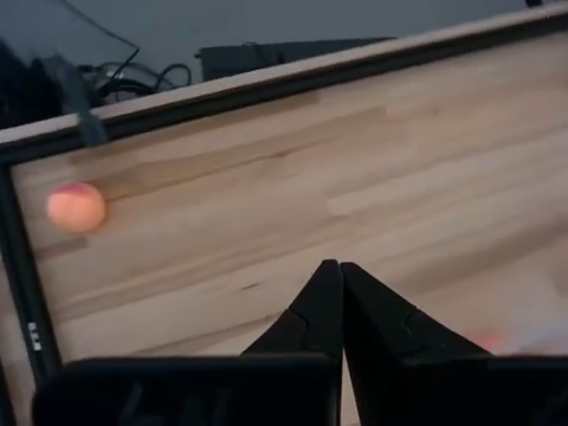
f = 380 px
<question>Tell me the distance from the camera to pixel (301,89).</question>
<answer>18 inches</answer>
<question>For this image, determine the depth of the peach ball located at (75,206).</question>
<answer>15 inches</answer>
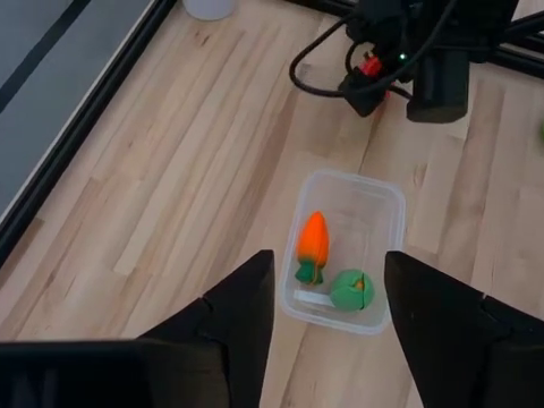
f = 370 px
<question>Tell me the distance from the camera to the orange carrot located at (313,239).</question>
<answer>17 inches</answer>
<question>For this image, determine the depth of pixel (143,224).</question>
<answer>20 inches</answer>
